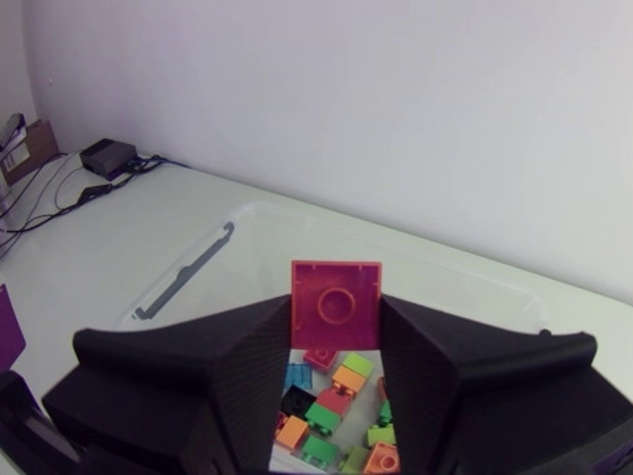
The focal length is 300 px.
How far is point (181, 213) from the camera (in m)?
0.547
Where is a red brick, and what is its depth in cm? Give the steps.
Pixel: (335, 308)
Edges: (336, 261), (336, 350)
Size in pixels = 350 − 261 = 89 px
Physical size ≈ 3.2 cm
Distance from the camera = focal length × physical size ÷ size in pixels = 300 × 3.2 ÷ 89 = 10.8 cm
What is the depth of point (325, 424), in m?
0.243
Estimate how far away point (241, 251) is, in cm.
27.8
